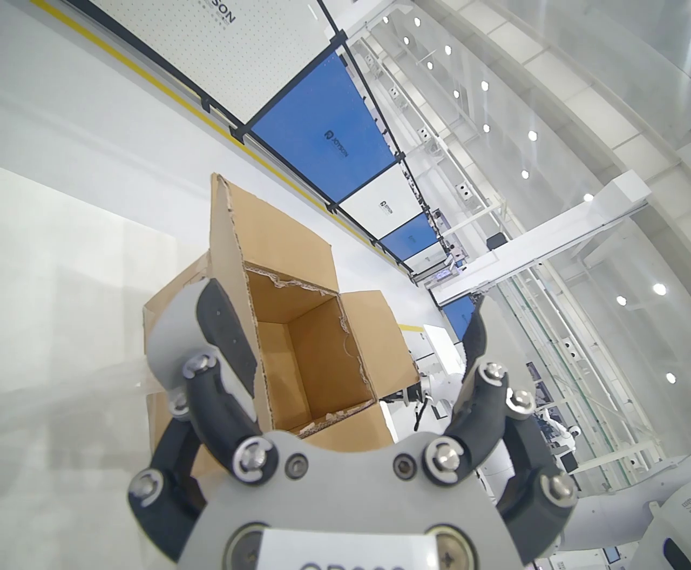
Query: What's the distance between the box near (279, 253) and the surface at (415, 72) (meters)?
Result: 8.10 meters
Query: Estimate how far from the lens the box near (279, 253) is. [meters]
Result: 0.43 meters
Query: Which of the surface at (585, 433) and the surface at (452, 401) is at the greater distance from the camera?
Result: the surface at (585, 433)
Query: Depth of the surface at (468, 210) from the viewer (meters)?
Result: 6.21 meters
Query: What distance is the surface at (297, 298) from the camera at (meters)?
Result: 0.50 meters
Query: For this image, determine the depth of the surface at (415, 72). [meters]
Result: 6.28 meters
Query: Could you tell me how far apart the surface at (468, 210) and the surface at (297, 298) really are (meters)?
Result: 6.68 meters
